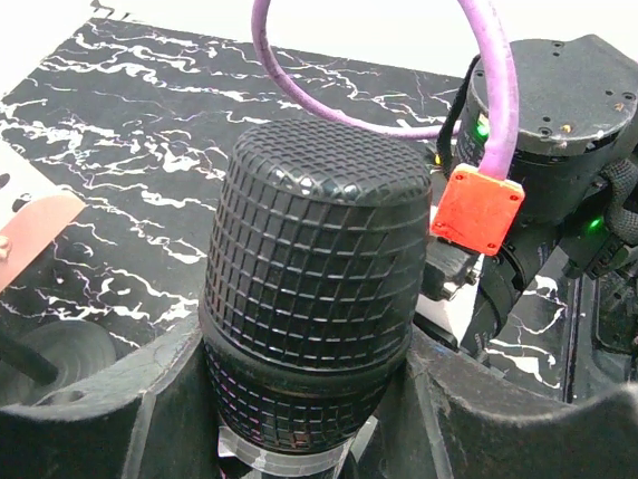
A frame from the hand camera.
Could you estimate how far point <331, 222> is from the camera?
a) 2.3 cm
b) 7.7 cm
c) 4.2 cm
b
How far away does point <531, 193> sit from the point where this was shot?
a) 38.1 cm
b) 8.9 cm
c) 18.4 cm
c
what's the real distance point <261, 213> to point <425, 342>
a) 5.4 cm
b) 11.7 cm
a
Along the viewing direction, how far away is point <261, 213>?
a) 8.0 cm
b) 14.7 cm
a
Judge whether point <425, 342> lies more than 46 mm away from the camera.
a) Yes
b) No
a
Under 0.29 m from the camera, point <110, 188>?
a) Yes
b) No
b
